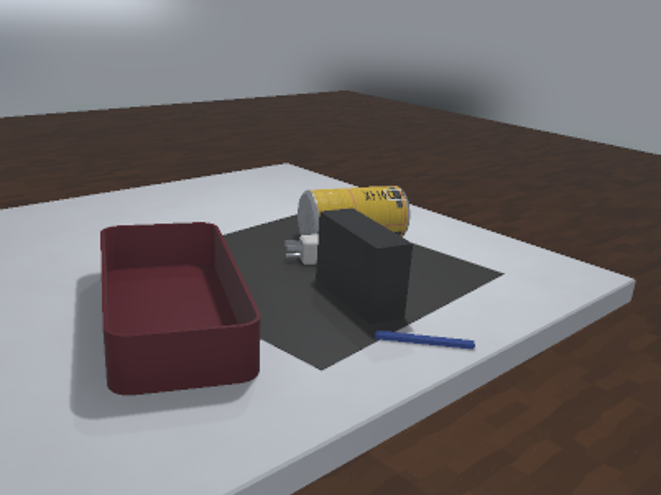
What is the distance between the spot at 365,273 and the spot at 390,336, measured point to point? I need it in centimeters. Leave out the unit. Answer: 6
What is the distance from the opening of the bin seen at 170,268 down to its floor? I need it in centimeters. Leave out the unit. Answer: 5
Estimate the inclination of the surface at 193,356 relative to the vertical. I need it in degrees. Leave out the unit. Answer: 0
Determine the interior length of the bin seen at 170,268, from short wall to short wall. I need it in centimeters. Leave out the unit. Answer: 23
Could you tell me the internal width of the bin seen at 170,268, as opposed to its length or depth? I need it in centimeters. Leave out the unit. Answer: 11
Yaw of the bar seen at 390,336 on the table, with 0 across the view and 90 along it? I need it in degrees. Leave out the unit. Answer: 6
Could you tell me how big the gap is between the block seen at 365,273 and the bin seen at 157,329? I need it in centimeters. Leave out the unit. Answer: 10
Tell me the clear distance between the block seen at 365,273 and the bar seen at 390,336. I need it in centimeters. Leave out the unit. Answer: 2
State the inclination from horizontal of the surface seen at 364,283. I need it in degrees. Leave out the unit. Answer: 90
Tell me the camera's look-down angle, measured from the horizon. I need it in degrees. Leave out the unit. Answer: 21
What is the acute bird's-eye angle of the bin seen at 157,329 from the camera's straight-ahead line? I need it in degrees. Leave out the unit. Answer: 19
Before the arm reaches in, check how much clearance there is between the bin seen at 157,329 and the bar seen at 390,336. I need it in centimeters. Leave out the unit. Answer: 11
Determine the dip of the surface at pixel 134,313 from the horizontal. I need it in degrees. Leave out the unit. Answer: 0
